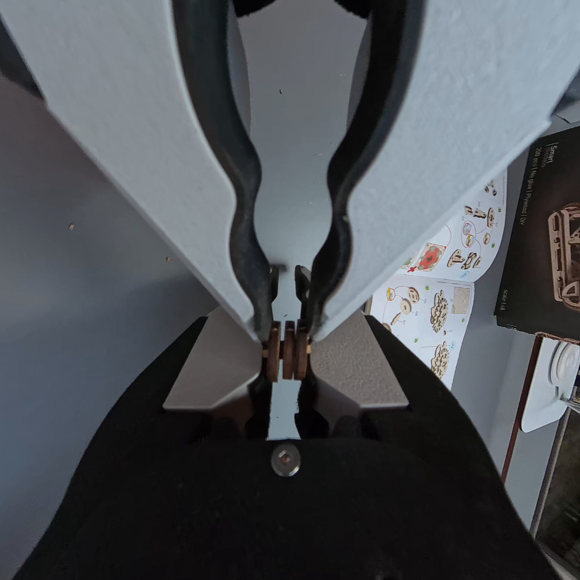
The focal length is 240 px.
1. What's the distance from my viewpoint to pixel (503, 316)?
27.1cm
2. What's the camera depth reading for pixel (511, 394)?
33.3cm
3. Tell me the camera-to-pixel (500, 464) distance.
35.5cm
